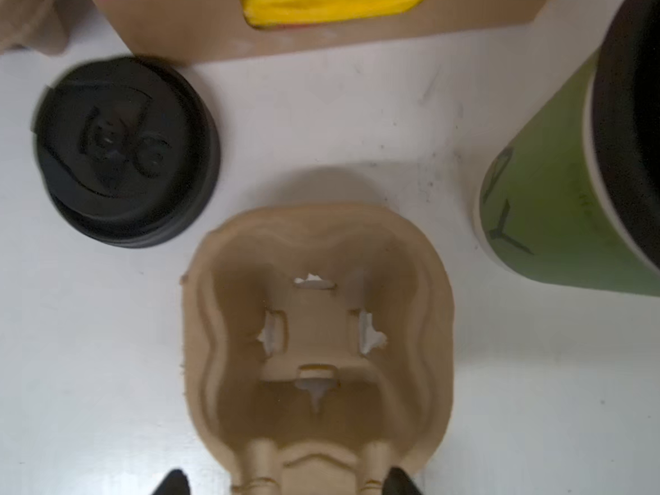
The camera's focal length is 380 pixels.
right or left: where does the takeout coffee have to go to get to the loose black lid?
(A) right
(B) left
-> (B)
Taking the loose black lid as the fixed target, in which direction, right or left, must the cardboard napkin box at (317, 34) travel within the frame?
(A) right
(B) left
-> (B)
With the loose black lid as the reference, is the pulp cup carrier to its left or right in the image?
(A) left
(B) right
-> (B)
